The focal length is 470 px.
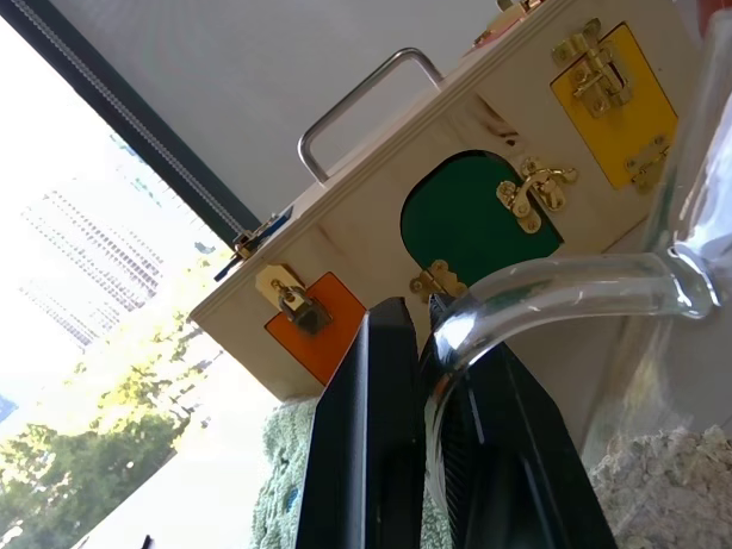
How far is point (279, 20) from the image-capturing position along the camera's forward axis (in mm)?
519

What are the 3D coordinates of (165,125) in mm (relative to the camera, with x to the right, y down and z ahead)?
(-229, -171, 542)

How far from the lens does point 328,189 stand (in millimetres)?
247

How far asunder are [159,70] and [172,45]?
0.031m

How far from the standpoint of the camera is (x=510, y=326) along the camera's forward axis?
7.3 cm

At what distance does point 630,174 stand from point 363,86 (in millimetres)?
157

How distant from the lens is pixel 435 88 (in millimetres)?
263

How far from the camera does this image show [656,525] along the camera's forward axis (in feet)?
0.401

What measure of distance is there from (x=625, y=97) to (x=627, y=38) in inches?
1.11

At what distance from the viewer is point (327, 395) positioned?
0.069 metres

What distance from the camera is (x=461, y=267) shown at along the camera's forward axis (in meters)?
0.262

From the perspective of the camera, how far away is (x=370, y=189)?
0.803ft

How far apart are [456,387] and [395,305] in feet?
0.059

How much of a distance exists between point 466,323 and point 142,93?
0.569 m

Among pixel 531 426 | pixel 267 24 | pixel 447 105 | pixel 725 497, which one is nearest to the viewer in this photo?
pixel 531 426

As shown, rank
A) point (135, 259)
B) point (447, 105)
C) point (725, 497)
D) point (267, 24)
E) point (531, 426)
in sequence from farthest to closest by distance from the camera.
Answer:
point (135, 259), point (267, 24), point (447, 105), point (725, 497), point (531, 426)

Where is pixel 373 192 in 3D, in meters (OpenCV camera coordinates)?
(0.004, -0.043, 0.246)

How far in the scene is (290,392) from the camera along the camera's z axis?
0.273 metres

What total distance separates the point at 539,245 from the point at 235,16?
436 mm

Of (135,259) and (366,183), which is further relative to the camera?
(135,259)

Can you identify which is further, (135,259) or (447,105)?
(135,259)

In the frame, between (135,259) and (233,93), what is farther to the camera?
(135,259)

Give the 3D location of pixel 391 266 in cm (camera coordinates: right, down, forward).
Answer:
(1.4, -0.4, 25.7)
